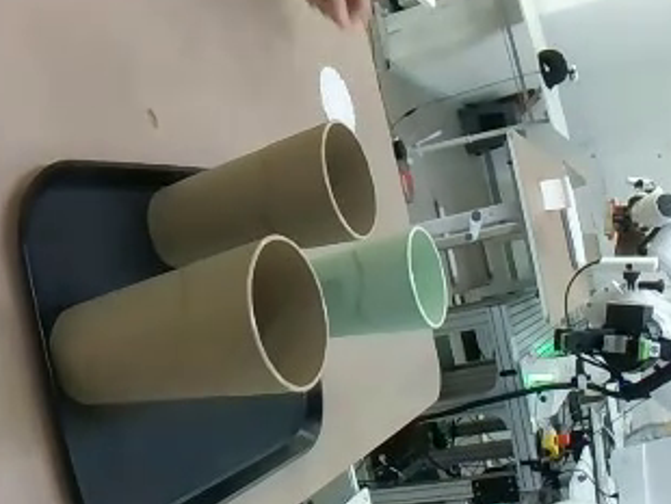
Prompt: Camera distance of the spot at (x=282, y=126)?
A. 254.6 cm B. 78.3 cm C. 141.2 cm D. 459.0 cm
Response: B

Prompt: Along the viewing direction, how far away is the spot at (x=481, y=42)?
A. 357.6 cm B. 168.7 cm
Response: A

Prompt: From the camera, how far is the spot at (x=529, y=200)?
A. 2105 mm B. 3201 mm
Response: A

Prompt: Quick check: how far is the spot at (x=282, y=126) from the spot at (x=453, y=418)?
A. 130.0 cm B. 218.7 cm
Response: B

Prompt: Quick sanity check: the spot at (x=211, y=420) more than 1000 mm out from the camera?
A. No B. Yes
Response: A

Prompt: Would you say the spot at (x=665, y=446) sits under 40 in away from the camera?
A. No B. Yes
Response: A

